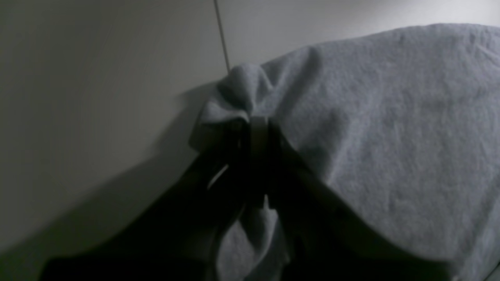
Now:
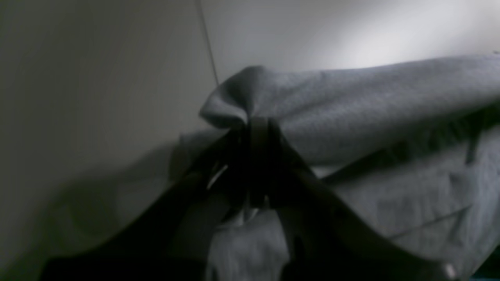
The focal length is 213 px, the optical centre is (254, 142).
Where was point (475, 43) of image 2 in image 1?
out of view
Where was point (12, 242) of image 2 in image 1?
out of view
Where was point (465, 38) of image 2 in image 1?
out of view
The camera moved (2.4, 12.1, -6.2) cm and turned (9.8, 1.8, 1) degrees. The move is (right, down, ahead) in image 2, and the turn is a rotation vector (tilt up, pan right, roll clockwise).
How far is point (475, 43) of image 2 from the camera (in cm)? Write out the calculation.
In image 1: out of view, so can't triangulate
Depth by eye ~ 30.2 cm
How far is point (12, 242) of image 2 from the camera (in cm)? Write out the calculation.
In image 1: out of view, so can't triangulate
Depth by eye ~ 11.8 cm
